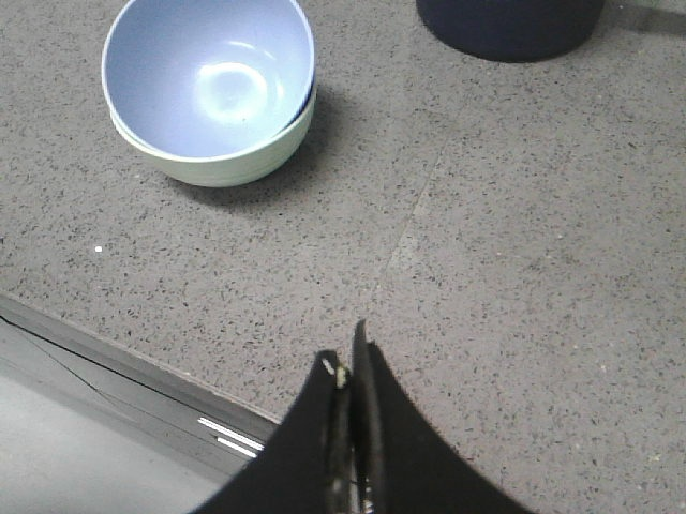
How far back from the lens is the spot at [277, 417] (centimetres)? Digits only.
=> 27.9
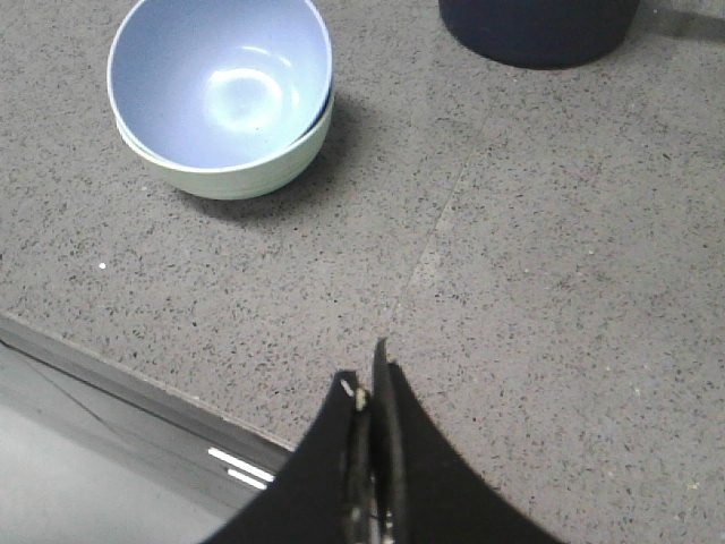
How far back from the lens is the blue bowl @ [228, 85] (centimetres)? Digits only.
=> 37.7
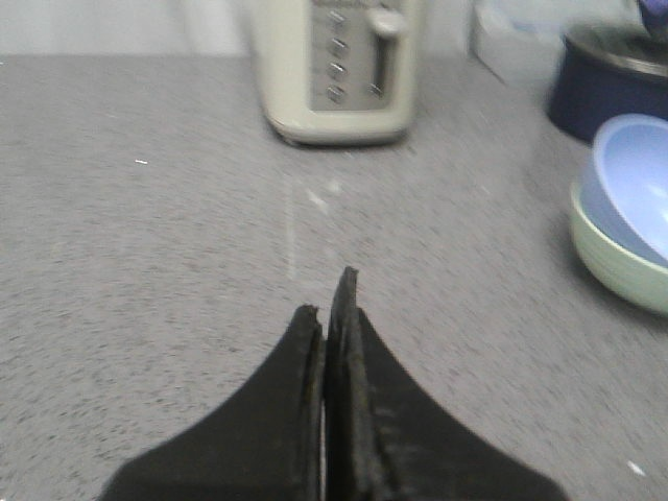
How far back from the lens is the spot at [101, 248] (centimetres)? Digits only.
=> 37.9
